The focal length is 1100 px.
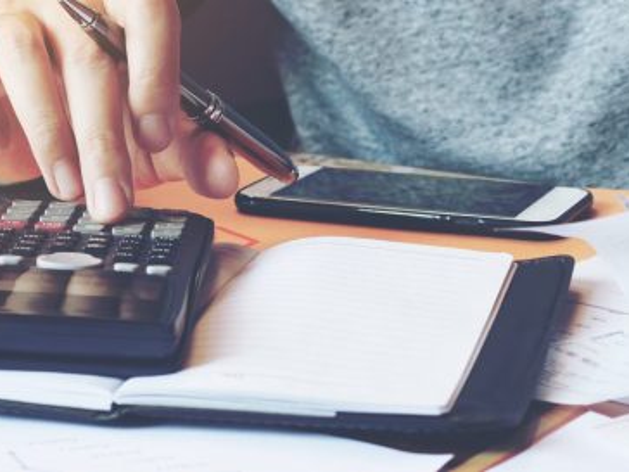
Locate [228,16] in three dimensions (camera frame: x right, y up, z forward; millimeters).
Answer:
(-102, 265, 1346)

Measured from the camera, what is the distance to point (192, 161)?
710mm

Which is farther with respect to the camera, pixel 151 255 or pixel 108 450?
pixel 151 255

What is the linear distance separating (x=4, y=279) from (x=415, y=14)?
62 cm

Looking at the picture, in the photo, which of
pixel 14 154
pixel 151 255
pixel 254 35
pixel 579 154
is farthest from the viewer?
pixel 254 35

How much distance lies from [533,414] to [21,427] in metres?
0.21

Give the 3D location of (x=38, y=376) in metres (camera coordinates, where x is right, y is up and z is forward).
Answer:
(-0.11, -0.06, 0.46)

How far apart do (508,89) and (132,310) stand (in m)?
0.64

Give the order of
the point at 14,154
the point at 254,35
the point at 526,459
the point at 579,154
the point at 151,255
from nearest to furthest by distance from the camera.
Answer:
the point at 526,459, the point at 151,255, the point at 14,154, the point at 579,154, the point at 254,35

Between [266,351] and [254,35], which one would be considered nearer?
[266,351]

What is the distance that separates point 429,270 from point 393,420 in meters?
0.15

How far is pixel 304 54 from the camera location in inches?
43.9

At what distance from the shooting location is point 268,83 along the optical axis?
140 cm

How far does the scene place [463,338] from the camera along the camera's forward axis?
0.48 meters

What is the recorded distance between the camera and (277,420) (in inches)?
17.0

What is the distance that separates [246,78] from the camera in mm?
1379

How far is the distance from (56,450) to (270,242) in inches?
10.6

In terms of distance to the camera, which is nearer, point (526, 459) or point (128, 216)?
point (526, 459)

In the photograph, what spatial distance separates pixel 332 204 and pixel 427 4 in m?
0.36

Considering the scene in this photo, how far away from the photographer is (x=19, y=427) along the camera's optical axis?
0.46 m

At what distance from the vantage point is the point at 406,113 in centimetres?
107

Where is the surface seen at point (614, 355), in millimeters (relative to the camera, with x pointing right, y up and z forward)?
(137, -55, 496)

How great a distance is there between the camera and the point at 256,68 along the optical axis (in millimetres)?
1392
